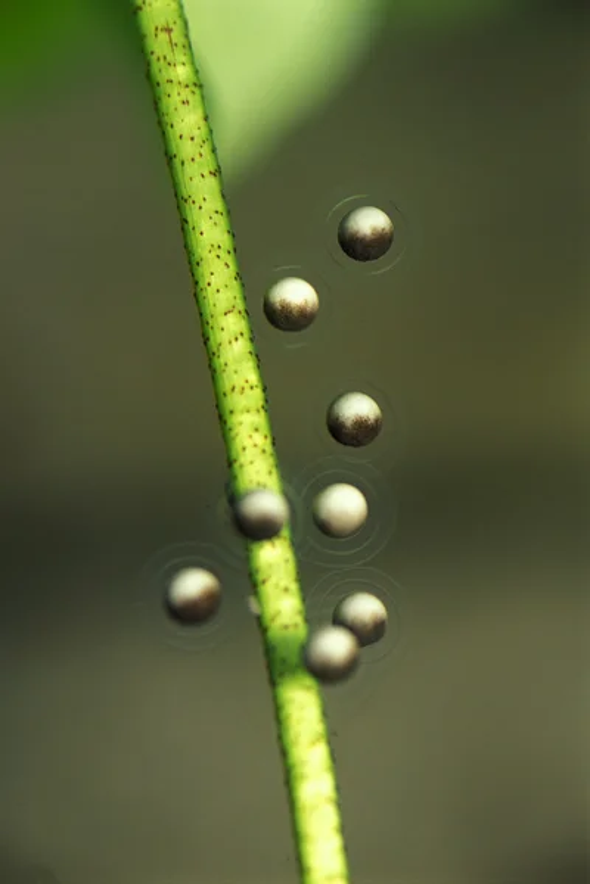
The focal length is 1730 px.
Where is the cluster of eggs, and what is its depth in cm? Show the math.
Location: (329, 503)
Edges: (307, 666), (351, 211)
Size in the image = √((351 - 307)² + (666 - 211)²) = 457 px
Real size ≈ 1.5 cm
Distance = focal length × real size / size in the image = 1730 × 1.5 / 457 = 5.7 cm
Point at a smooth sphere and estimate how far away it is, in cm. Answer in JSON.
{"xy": [331, 654], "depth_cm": 5.1}
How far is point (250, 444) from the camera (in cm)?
5.0
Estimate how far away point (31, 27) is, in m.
0.062
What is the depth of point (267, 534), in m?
0.051
